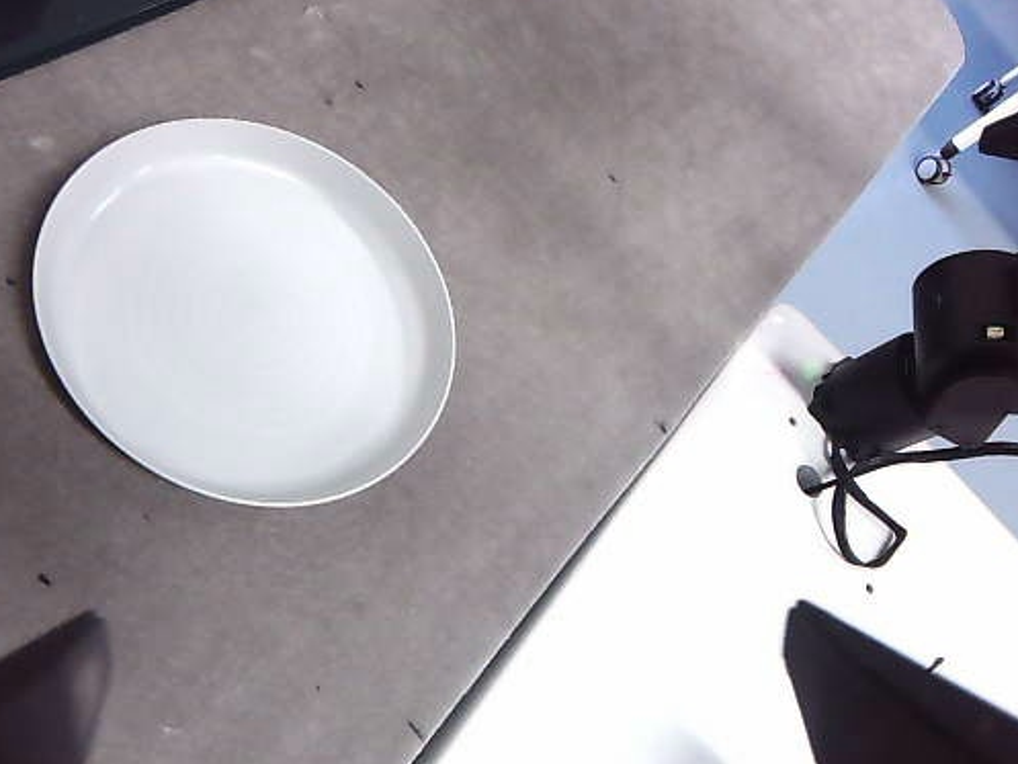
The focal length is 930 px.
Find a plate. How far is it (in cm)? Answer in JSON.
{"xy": [244, 310], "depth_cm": 42.0}
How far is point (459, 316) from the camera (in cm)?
48.1
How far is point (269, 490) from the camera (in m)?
0.393
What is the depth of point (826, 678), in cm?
10.8
